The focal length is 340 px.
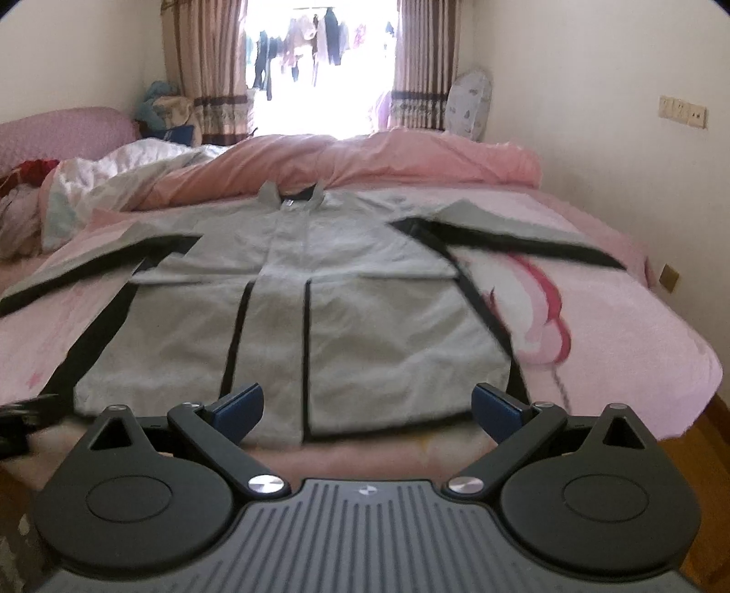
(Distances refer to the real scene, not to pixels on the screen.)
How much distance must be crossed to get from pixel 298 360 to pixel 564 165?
75.23 inches

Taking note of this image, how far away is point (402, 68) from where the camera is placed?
227.0cm

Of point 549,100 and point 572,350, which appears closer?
point 572,350

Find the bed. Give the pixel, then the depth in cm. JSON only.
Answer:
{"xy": [648, 347], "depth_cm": 30.4}

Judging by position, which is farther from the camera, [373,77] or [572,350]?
[373,77]

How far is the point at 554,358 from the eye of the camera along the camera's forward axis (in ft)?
1.007

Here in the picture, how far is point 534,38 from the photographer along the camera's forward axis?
1.477 m

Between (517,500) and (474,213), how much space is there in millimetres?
634

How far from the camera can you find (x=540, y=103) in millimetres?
1645

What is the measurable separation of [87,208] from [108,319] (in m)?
0.684

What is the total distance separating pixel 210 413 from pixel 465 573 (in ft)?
0.264

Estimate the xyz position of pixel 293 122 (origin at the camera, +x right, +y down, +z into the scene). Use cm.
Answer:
(-76.1, -185.0, 306.8)

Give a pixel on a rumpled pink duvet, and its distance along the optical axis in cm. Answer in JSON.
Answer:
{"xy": [388, 160], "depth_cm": 105.0}

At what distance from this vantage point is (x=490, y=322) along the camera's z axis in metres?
0.322

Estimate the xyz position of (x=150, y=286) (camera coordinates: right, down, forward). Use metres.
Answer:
(-0.311, -0.025, 0.414)

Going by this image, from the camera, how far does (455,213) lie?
0.616 m

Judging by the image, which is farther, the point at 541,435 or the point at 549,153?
the point at 549,153

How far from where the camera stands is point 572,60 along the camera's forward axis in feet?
4.074

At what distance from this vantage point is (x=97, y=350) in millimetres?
310
